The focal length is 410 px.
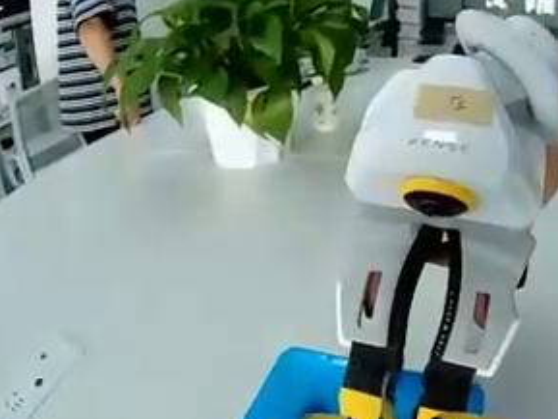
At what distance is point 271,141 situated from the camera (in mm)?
644

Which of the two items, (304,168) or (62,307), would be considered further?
(304,168)

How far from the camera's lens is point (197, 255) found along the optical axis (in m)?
0.449

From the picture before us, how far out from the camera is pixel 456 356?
6.00 inches

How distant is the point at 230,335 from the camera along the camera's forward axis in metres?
0.333

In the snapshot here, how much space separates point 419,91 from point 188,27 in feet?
1.552

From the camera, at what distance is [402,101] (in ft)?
0.408

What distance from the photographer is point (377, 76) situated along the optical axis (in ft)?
4.015

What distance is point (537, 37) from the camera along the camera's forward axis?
10.6cm

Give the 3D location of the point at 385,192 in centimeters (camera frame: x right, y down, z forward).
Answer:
(3.8, -0.7, 14.5)

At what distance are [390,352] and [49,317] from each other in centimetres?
38.5

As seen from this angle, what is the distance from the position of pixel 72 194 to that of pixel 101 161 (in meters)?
0.169

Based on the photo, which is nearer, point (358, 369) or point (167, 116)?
point (358, 369)

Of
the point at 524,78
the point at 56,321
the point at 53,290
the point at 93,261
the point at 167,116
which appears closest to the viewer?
the point at 524,78

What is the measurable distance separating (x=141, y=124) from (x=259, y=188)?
66.0cm

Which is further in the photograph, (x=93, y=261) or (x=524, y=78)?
(x=93, y=261)

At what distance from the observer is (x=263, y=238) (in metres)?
0.459

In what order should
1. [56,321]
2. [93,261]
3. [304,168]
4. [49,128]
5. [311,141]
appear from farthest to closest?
[49,128], [311,141], [304,168], [93,261], [56,321]

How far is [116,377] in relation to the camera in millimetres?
306

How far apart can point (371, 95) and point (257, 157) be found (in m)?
0.487

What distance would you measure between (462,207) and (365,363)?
85 mm

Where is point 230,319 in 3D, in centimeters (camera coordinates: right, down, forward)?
(-4.5, 9.5, 35.0)

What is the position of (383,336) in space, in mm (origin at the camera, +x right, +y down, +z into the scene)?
(44, 56, 169)
